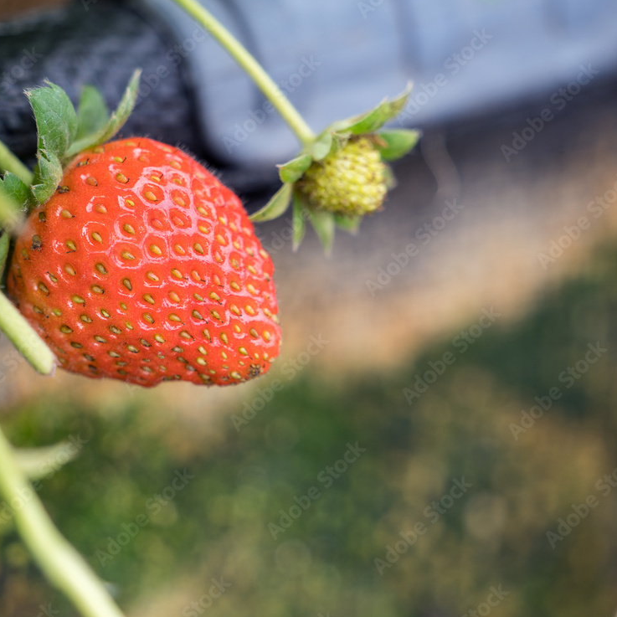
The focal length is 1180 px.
Query: how long the green calyx seen at <341, 173> in real life
Give it in inches. Reply in plain English.
Result: That's around 1.2 in.
Query: Estimate the camera's range to the green calyx seen at <341, 173>. Give it in inches. Reply in plain English.
Result: It's about 6.8 in away.
